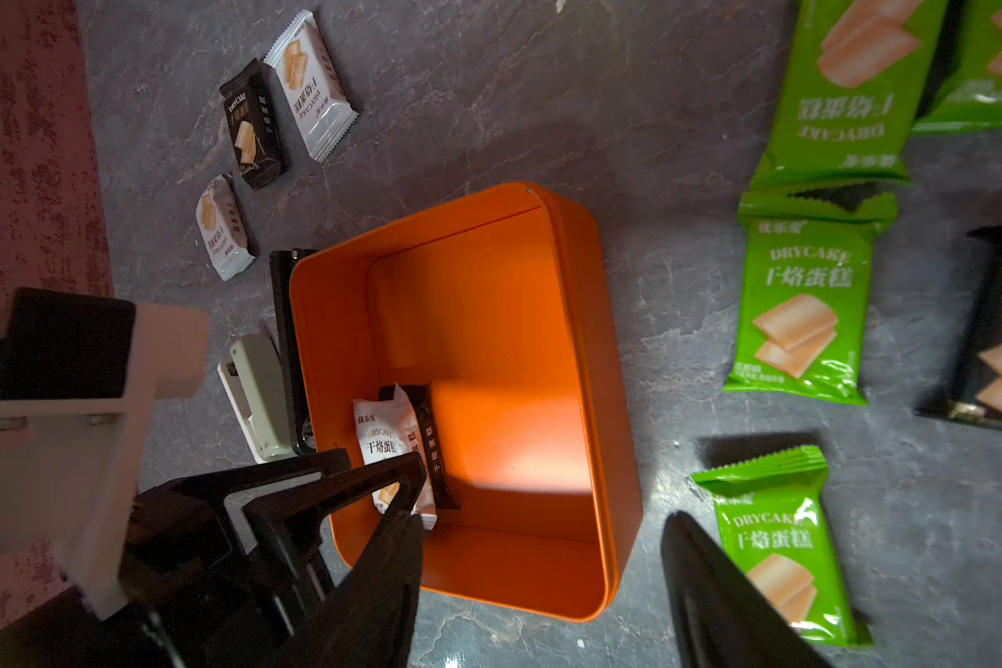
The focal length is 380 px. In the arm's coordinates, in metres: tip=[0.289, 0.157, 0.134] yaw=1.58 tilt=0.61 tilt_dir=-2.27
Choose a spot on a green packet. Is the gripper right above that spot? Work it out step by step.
Green packet: at (867, 33)
Where the gripper would land: (648, 405)
Gap right in the picture ≈ 0.079 m
Gap up in the picture ≈ 0.145 m
Picture right, in the arm's axes = (cos(yaw), sin(yaw)) = (cos(1.58), sin(1.58)) = (-0.009, 1.000)
Picture up, in the arm's axes = (-sin(yaw), cos(yaw)) = (-1.000, -0.009)
Move = gap right · picture right + gap up · picture up = 0.079 · (-0.009, 1.000) + 0.145 · (-1.000, -0.009) = (-0.146, 0.078) m
New position = tip + move = (0.289, 0.157) + (-0.146, 0.078) = (0.143, 0.235) m
Distance to move = √((-0.146)² + 0.078²) = 0.166 m
Lined up (within 0.02 m)? 0.166 ≥ 0.02, so no
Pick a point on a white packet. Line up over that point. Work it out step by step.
White packet: at (300, 59)
Where the gripper would land: (648, 405)
Gap right in the picture ≈ -0.251 m
Gap up in the picture ≈ 0.213 m
Picture right, in the arm's axes = (cos(yaw), sin(yaw)) = (cos(1.58), sin(1.58)) = (-0.009, 1.000)
Picture up, in the arm's axes = (-sin(yaw), cos(yaw)) = (-1.000, -0.009)
Move = gap right · picture right + gap up · picture up = -0.251 · (-0.009, 1.000) + 0.213 · (-1.000, -0.009) = (-0.211, -0.253) m
New position = tip + move = (0.289, 0.157) + (-0.211, -0.253) = (0.078, -0.096) m
Distance to move = √((-0.211)² + (-0.253)²) = 0.329 m
Lined up already (within 0.02 m)? 0.329 ≥ 0.02, so no
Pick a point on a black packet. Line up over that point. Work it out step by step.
Black packet: at (247, 99)
Where the gripper would land: (648, 405)
Gap right in the picture ≈ -0.320 m
Gap up in the picture ≈ 0.200 m
Picture right, in the arm's axes = (cos(yaw), sin(yaw)) = (cos(1.58), sin(1.58)) = (-0.009, 1.000)
Picture up, in the arm's axes = (-sin(yaw), cos(yaw)) = (-1.000, -0.009)
Move = gap right · picture right + gap up · picture up = -0.320 · (-0.009, 1.000) + 0.200 · (-1.000, -0.009) = (-0.197, -0.322) m
New position = tip + move = (0.289, 0.157) + (-0.197, -0.322) = (0.092, -0.165) m
Distance to move = √((-0.197)² + (-0.322)²) = 0.377 m
Lined up already (within 0.02 m)? 0.377 ≥ 0.02, so no
